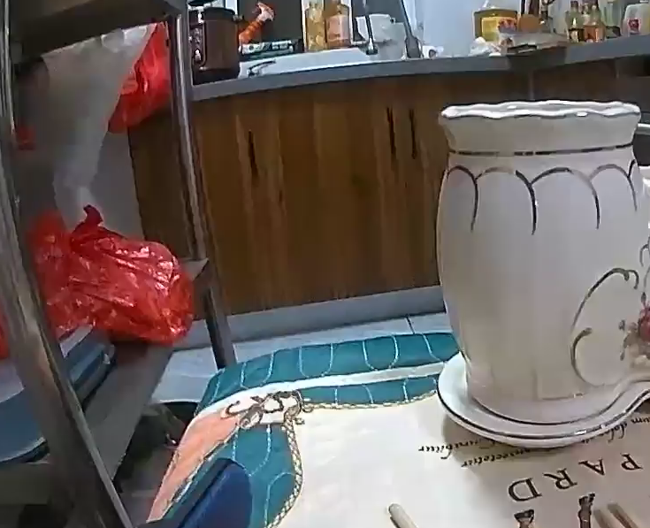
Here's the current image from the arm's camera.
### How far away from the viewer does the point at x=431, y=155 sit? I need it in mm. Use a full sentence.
Relative to the camera, the point at x=431, y=155 sits at a depth of 1568 mm.

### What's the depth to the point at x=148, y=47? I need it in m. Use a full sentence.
The camera is separated from the point at x=148, y=47 by 1.267 m.

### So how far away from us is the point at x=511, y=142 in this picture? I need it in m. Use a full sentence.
The point at x=511, y=142 appears at a camera distance of 0.186 m.

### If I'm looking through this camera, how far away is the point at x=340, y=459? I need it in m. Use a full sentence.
The point at x=340, y=459 has a depth from the camera of 0.247 m.

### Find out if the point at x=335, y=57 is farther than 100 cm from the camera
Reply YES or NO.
YES.

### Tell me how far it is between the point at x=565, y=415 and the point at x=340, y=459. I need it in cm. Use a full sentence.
Going straight from the point at x=565, y=415 to the point at x=340, y=459 covers 10.6 cm.

